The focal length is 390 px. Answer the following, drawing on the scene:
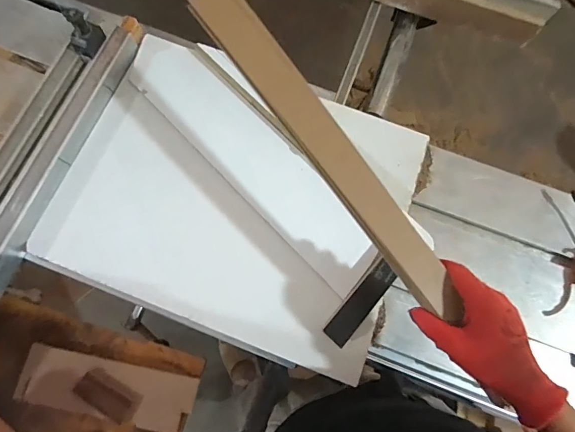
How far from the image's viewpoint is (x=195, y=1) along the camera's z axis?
1.396 ft

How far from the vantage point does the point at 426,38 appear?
1.663 m

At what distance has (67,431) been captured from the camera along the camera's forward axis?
57.6cm

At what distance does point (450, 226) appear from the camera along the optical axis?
66.1 centimetres

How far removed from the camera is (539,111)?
4.956ft

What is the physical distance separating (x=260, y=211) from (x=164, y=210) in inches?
6.10

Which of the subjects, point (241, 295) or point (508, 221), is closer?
point (241, 295)

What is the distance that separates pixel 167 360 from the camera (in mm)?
614

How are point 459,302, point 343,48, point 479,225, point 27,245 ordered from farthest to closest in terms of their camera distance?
1. point 343,48
2. point 479,225
3. point 27,245
4. point 459,302

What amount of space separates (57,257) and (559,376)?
2.587 ft

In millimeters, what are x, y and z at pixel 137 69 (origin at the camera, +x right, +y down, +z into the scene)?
(-263, -256, 661)

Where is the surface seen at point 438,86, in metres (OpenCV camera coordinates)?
(0.656, -0.573, 1.724)

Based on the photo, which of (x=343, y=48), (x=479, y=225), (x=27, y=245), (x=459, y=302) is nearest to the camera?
(x=459, y=302)

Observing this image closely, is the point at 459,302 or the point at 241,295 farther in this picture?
the point at 241,295

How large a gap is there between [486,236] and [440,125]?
4.124 feet

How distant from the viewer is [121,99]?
0.642 meters

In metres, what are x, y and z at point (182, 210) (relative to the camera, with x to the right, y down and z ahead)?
(-0.171, -0.010, 0.618)

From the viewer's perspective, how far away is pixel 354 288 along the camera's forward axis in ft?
1.923

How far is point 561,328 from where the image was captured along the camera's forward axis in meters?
0.628

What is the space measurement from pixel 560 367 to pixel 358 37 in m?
0.648

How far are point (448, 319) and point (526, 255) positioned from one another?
32.5cm

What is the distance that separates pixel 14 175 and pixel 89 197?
105 millimetres

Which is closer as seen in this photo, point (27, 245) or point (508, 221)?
point (27, 245)
